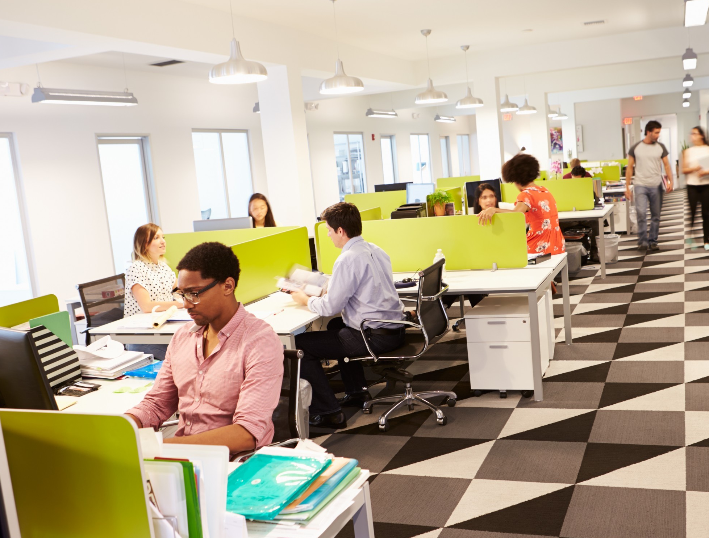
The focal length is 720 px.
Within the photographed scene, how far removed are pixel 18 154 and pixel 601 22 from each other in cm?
736

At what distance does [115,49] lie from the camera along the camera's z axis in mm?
5694

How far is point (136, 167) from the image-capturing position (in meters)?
9.73

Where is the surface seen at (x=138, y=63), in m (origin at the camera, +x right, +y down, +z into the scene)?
(-2.70, -2.57, 8.88)

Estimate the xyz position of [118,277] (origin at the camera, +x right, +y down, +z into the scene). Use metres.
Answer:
(-1.66, 0.06, 5.01)

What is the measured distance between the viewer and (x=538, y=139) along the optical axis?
1306cm

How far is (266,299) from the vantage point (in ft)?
15.3

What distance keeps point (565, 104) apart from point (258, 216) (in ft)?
50.1

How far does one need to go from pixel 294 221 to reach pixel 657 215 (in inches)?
186

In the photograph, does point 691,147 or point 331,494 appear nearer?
point 331,494

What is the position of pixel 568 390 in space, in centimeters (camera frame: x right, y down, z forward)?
(128, 73, 432)

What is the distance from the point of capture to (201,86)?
34.9 ft

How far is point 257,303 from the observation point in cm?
453

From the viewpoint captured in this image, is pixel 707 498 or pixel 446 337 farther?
pixel 446 337

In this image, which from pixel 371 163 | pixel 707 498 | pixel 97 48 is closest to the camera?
pixel 707 498

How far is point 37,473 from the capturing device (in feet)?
4.46

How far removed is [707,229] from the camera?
8.82m

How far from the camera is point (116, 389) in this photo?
2.82m

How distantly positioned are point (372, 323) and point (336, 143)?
10.9 m

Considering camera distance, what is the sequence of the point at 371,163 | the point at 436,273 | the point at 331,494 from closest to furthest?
the point at 331,494 → the point at 436,273 → the point at 371,163

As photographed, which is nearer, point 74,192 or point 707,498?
point 707,498

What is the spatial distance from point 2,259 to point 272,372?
6.84 m

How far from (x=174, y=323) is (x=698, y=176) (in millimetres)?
6930
